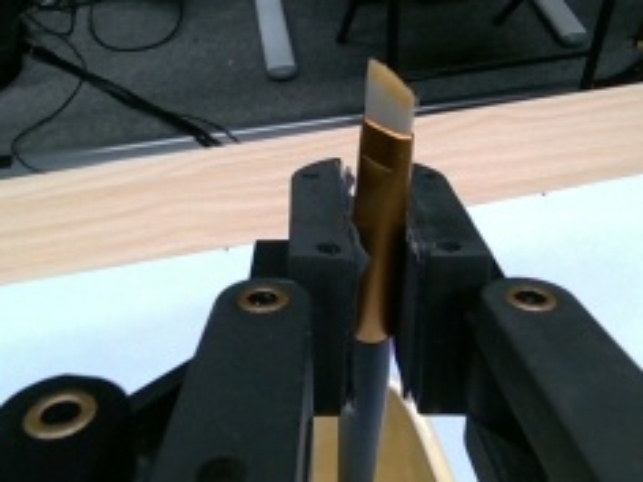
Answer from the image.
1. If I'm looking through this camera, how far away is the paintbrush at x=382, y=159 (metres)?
0.091
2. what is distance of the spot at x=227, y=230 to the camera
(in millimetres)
381
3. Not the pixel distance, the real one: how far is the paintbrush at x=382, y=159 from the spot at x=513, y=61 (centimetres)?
147.8
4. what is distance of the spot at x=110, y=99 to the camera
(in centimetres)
138.3
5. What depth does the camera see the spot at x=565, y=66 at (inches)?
55.8
